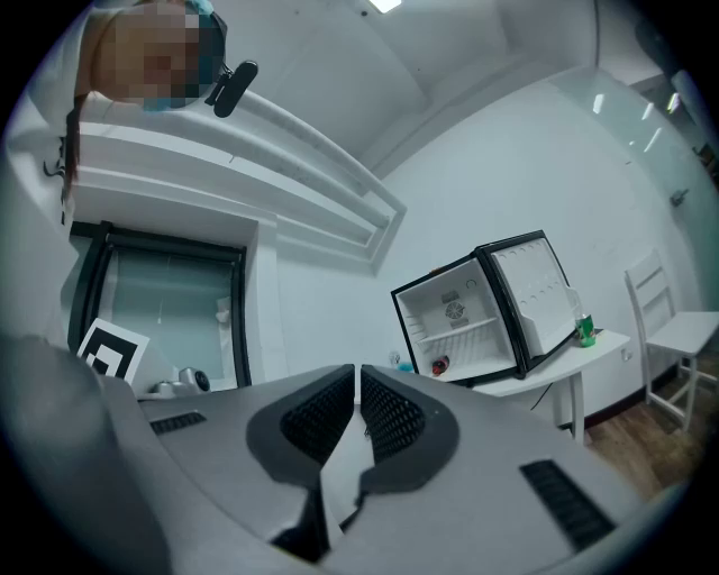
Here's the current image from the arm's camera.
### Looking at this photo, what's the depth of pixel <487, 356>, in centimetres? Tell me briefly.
The depth of pixel <487, 356> is 63.0 cm.

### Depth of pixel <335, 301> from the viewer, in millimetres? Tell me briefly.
The distance between the lens and pixel <335, 301> is 1116 mm.

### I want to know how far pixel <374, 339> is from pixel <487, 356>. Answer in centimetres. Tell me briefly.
Going straight from pixel <374, 339> to pixel <487, 356> covers 75.8 cm.

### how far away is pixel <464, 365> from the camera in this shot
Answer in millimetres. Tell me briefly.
Pixel <464, 365> is at a depth of 649 mm.

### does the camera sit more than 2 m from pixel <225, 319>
nope

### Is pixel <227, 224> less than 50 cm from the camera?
nope

